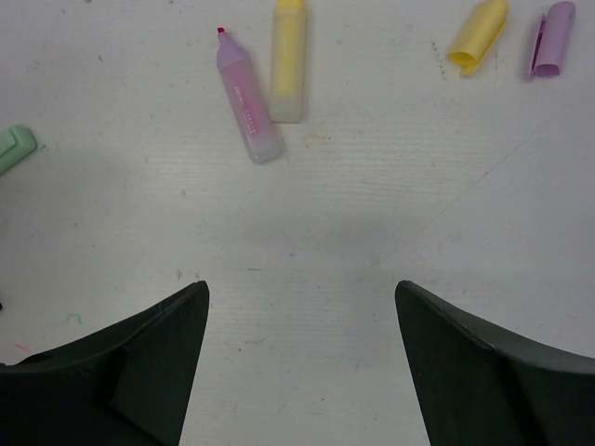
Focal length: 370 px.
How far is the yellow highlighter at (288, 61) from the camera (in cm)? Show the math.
Actual size ~ 2.4 cm
Endpoints: (271, 60), (305, 62)
Apparent size = sqrt((305 - 271)**2 + (62 - 60)**2) = 34 px
Distance from the camera = focal length * actual size / apparent size = 370 * 2.4 / 34 = 26.1 cm
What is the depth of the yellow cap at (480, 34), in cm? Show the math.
Actual size ~ 2.3 cm
Endpoints: (464, 24), (494, 43)
Apparent size = sqrt((494 - 464)**2 + (43 - 24)**2) = 36 px
Distance from the camera = focal length * actual size / apparent size = 370 * 2.3 / 36 = 23.6 cm
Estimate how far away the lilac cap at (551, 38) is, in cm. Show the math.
Actual size ~ 1.9 cm
Endpoints: (536, 35), (567, 43)
Apparent size = sqrt((567 - 536)**2 + (43 - 35)**2) = 32 px
Distance from the camera = focal length * actual size / apparent size = 370 * 1.9 / 32 = 22.0 cm
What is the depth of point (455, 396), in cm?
9.0
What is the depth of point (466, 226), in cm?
25.8
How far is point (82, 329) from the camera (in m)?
0.312
